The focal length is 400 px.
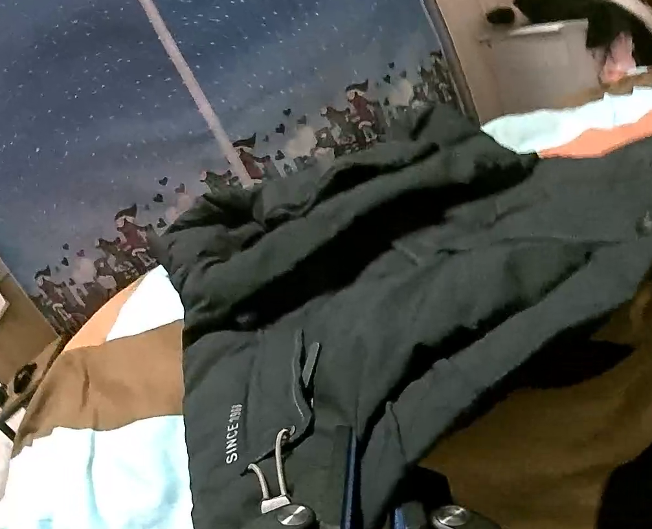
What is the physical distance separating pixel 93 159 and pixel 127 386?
0.789 metres

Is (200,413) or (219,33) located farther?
(219,33)

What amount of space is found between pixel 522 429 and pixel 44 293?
1300mm

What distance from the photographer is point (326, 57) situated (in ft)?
3.407

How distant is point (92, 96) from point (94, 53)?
0.413 feet

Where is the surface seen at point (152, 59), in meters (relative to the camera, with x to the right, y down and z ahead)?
(-0.470, -0.567, 0.897)

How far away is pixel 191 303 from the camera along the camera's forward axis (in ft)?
1.408

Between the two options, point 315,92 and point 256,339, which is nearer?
point 256,339

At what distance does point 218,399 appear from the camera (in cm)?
29.1

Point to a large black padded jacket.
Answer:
(430,260)

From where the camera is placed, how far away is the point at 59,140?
0.877 metres

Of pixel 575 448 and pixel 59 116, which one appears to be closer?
pixel 575 448

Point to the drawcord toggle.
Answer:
(274, 504)

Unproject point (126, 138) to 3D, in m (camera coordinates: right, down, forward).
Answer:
(-0.533, -0.355, 0.937)

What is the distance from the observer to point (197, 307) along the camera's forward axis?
0.420 meters

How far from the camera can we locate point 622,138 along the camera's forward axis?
48.6cm

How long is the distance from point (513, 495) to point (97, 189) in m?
1.125

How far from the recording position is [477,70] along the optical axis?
1.261 m

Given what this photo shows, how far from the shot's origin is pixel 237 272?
0.419 meters
